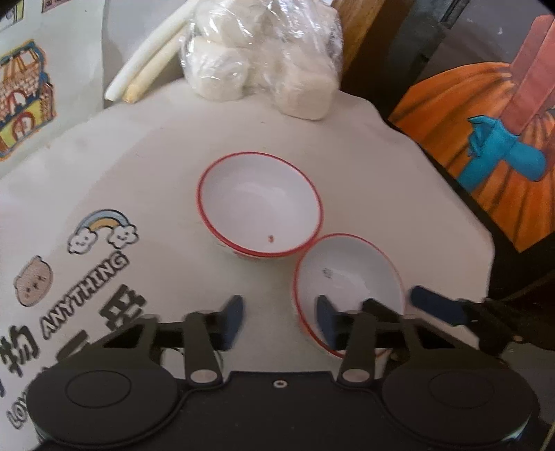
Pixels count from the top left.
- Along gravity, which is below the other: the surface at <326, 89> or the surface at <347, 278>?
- the surface at <347, 278>
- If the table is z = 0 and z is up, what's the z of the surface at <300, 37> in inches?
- 4.1 inches
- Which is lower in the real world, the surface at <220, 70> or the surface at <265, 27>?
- the surface at <220, 70>
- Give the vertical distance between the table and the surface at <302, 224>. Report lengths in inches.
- 1.0 inches
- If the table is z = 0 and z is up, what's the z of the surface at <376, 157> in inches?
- 0.0 inches
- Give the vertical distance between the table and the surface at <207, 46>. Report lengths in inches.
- 2.7 inches
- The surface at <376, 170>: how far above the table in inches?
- 0.0 inches
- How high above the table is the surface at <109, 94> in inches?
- 0.8 inches
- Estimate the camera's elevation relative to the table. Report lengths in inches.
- 6.8 inches
